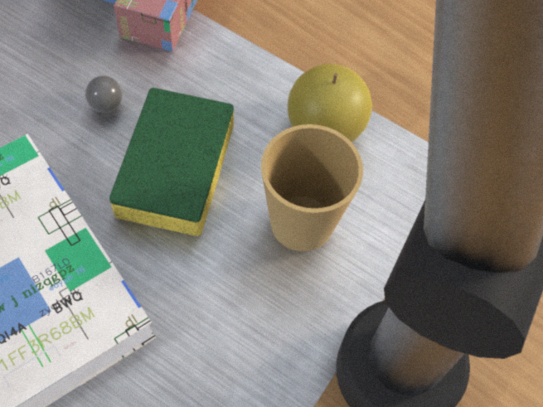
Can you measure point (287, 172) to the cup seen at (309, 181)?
about 24 mm

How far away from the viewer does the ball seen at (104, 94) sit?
about 586 mm

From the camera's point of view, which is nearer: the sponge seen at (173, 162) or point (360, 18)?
the sponge seen at (173, 162)

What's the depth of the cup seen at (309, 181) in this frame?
about 562 mm

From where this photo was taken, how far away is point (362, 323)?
about 499 mm

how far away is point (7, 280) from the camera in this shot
about 504 mm

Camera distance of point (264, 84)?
about 630 mm

